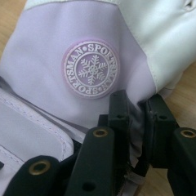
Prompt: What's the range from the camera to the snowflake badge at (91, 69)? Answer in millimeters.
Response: 90 mm

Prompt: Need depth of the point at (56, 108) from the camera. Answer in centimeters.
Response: 9.8 cm

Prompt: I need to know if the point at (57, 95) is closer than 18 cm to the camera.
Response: yes

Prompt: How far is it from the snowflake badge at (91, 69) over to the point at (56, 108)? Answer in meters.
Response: 0.029 m

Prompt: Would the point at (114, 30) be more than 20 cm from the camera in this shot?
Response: no

